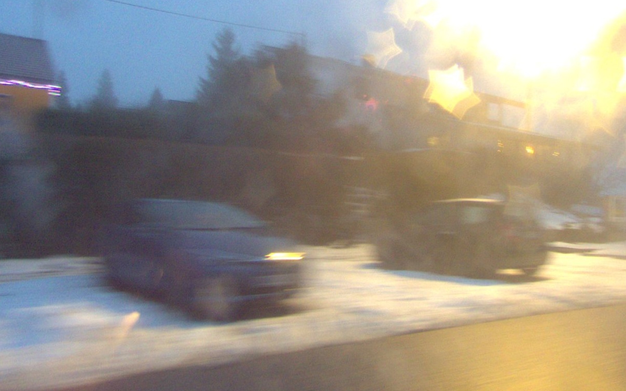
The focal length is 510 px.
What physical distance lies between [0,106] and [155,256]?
19726 millimetres

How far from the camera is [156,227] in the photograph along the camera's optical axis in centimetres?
644

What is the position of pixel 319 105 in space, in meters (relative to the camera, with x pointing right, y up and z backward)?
(0.18, 3.07, -18.09)

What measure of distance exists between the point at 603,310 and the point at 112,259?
7054 millimetres

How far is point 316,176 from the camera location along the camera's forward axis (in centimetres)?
1286

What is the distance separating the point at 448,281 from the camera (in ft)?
27.8

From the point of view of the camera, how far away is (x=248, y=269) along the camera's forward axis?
233 inches

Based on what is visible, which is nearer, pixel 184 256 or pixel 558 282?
pixel 184 256

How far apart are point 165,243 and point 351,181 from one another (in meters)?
7.88

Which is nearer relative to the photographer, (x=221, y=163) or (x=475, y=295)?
(x=475, y=295)

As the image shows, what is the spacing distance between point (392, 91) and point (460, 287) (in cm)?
2737

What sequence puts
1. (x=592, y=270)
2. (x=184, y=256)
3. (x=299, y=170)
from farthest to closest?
(x=299, y=170) > (x=592, y=270) > (x=184, y=256)

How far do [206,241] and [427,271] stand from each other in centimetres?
530

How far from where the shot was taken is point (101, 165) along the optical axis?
32.0 ft

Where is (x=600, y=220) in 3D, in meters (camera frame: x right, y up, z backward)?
(11.24, -0.92, -20.98)

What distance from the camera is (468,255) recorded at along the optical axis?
32.0ft

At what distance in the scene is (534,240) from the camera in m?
9.74

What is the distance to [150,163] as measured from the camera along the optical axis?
10.7 m

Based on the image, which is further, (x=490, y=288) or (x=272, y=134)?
(x=272, y=134)

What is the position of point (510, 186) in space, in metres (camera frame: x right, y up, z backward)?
(8.56, 0.37, -22.98)

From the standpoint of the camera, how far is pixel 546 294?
25.0 ft

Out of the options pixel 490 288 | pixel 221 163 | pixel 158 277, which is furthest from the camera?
pixel 221 163

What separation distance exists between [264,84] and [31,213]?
1063 centimetres
